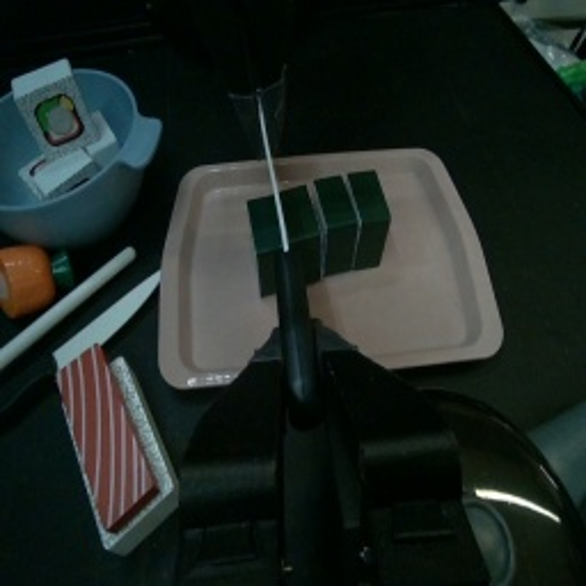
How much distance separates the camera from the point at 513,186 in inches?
12.57

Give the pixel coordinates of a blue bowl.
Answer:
(78, 216)

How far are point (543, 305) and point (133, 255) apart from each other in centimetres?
31.9

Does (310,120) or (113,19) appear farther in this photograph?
(113,19)

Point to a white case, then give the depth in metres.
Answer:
(149,431), 0.205 metres

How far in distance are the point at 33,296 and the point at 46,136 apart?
95 millimetres

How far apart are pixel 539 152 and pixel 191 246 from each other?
0.331 metres

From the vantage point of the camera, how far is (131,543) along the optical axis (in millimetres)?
192

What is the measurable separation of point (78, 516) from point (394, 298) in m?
0.229

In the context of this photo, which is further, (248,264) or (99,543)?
(248,264)

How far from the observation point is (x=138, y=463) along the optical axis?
186mm

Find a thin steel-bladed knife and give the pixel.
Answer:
[271, 175]

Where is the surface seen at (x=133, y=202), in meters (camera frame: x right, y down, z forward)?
(-0.138, -0.060, 0.310)

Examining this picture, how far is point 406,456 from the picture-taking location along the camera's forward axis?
73 millimetres

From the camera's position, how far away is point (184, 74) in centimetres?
43.6

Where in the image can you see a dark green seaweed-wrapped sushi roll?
(319, 225)

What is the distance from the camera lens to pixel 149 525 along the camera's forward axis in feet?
0.635

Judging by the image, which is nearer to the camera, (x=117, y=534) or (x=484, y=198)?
(x=117, y=534)

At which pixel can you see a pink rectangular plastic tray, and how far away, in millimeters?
[447,275], 273 millimeters

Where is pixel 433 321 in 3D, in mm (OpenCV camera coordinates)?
(101, 14, 256)

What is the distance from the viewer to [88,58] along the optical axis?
0.496 metres

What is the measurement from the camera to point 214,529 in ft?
0.234
